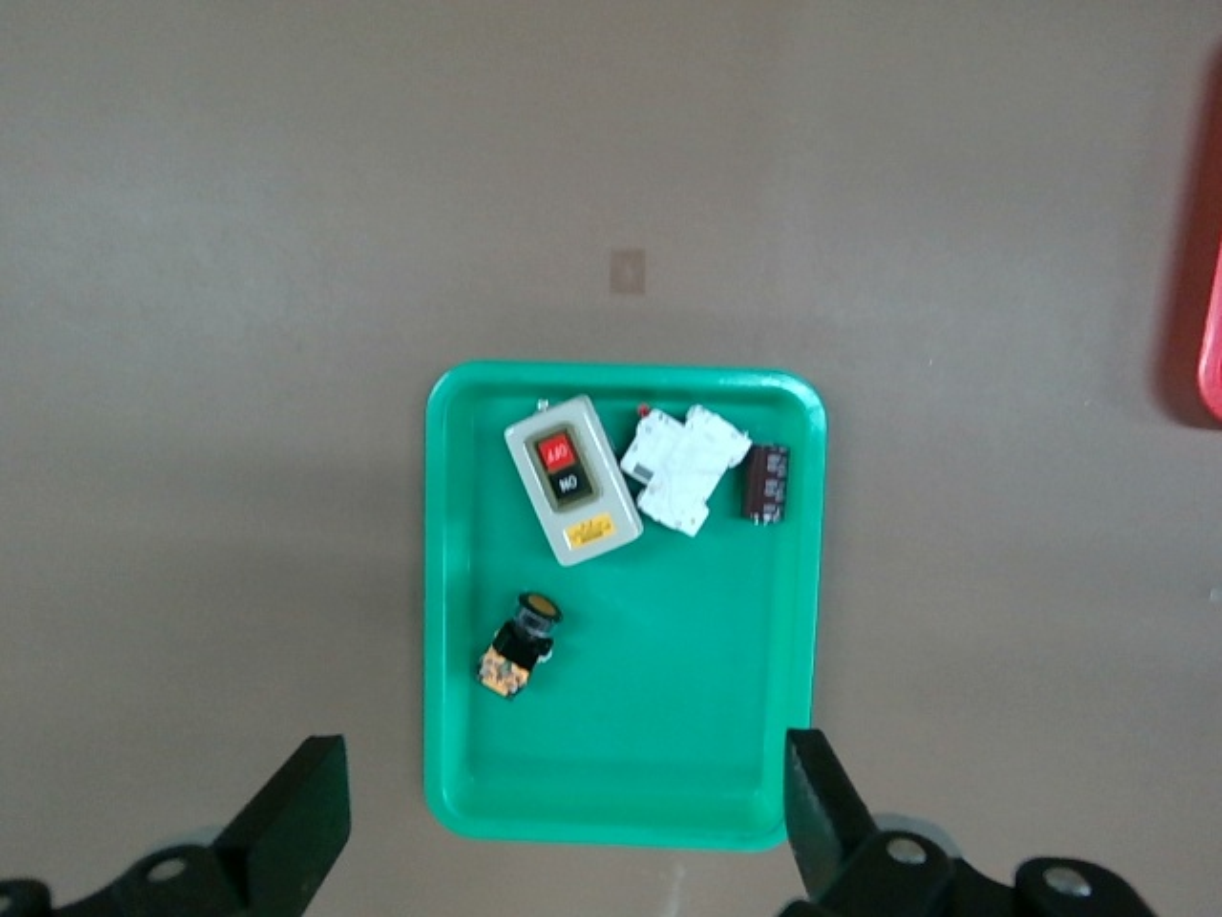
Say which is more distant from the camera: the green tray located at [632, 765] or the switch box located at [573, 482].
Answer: Farther: the green tray
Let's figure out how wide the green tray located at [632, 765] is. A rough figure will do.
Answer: It measures about 26 cm.
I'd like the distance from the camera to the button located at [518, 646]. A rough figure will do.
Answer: Its depth is about 50 cm.
